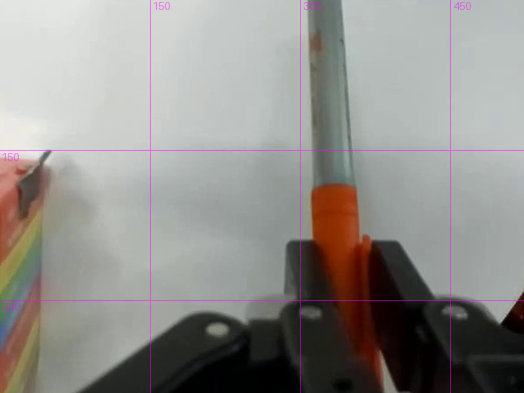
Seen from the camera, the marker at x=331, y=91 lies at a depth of 19.3 centimeters.
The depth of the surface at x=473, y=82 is 33.3 centimeters.
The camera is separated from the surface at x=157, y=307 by 33.2 centimeters.
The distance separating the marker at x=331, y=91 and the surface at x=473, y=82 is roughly 16.6 centimeters.
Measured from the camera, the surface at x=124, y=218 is 32.1 centimeters away.
